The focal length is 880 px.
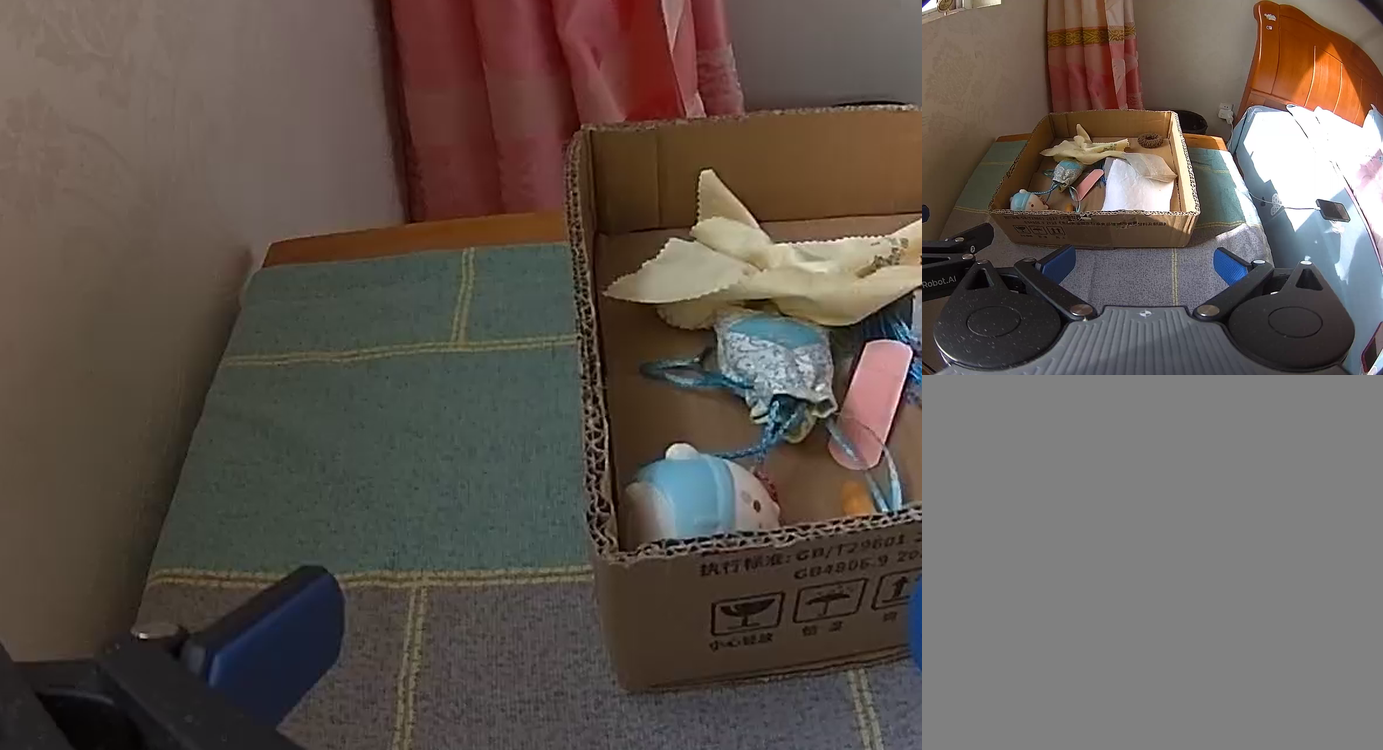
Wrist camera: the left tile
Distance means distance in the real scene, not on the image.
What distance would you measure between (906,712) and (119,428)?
0.32m

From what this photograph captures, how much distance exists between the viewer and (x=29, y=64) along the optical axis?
28.7 centimetres

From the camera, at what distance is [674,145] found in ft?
1.28

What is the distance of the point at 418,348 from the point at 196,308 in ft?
0.40

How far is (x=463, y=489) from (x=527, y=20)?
21.58 inches

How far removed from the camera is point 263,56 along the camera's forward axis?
0.51 m

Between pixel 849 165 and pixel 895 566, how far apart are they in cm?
24.9

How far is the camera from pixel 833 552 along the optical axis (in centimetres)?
20.5

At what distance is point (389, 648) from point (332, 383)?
0.466 ft

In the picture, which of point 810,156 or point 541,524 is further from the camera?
point 810,156

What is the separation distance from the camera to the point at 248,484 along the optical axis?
0.36m

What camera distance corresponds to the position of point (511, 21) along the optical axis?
74.3 cm

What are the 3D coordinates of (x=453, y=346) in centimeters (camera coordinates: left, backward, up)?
(0.4, -40.0, 1.2)

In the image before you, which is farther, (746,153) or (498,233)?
(498,233)

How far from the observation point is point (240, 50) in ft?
1.57

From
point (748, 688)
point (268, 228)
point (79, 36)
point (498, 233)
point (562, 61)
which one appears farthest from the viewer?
point (562, 61)

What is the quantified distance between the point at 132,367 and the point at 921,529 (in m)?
0.32

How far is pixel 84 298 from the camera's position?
33.2 centimetres

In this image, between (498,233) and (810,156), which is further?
(498,233)

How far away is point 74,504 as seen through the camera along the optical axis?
0.32 meters

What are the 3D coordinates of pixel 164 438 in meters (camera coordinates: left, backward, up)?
(0.139, -0.389, -0.029)

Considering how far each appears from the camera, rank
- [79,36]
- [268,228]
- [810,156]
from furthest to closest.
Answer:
[268,228] > [810,156] > [79,36]

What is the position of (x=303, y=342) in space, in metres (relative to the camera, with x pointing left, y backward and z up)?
(0.077, -0.420, 0.015)
